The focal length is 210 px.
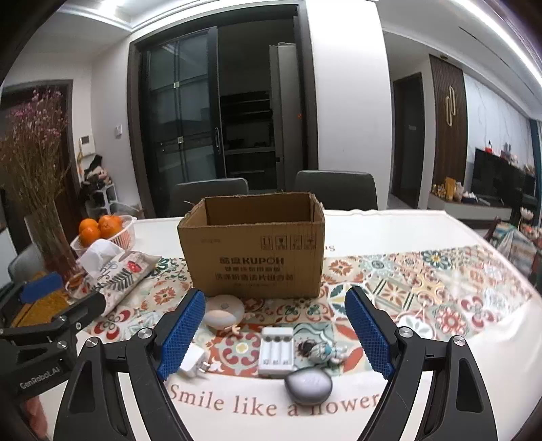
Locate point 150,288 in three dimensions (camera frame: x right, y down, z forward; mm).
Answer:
(-275, 122, 396)

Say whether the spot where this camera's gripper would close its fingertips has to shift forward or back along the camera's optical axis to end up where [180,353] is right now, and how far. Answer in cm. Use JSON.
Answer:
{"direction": "back", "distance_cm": 5.3}

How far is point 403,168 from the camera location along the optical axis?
2.865 meters

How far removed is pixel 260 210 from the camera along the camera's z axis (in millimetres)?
437

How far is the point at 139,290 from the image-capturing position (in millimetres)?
388

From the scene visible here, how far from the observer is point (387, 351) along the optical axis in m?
0.063

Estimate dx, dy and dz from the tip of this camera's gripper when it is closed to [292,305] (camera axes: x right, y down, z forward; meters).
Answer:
(0.032, 0.088, 0.220)

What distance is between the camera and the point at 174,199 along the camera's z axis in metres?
0.833

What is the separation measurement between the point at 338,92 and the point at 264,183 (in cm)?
235.7

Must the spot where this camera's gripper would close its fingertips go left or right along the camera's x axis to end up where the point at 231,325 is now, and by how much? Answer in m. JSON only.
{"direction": "left", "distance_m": 0.066}

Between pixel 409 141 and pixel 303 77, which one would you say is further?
pixel 409 141

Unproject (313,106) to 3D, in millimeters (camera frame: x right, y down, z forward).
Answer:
(277, -885, 1247)

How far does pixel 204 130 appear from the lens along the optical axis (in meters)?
1.459

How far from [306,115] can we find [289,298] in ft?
4.595

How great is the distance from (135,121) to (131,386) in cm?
193.4

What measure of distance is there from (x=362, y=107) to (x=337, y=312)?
1476 mm

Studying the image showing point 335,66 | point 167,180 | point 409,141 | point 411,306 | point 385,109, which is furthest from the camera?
point 409,141

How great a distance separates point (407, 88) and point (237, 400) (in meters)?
3.786

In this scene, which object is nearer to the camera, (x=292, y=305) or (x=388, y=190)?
(x=292, y=305)

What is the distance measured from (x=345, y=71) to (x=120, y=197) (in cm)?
222.6

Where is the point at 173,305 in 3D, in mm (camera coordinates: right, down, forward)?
(-194, 137, 352)

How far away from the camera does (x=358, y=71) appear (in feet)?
3.548

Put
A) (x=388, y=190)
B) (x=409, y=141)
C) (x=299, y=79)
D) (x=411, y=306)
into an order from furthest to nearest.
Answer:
(x=409, y=141)
(x=388, y=190)
(x=299, y=79)
(x=411, y=306)

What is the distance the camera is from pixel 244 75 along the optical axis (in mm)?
2679

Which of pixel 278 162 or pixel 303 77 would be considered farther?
pixel 278 162

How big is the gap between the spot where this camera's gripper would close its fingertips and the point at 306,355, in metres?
0.190

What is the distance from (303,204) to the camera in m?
0.426
